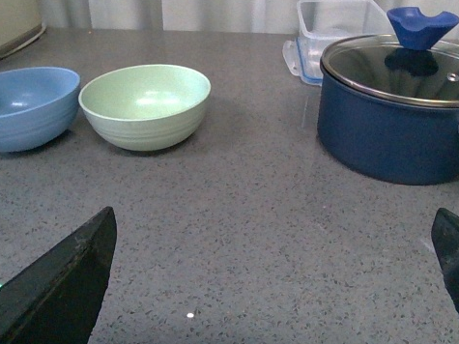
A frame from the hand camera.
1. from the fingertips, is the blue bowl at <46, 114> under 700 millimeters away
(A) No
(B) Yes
B
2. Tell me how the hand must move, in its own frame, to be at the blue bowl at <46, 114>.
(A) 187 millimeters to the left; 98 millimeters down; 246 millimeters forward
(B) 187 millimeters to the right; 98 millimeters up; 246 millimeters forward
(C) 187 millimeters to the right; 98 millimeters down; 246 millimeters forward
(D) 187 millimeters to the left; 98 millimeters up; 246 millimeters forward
A
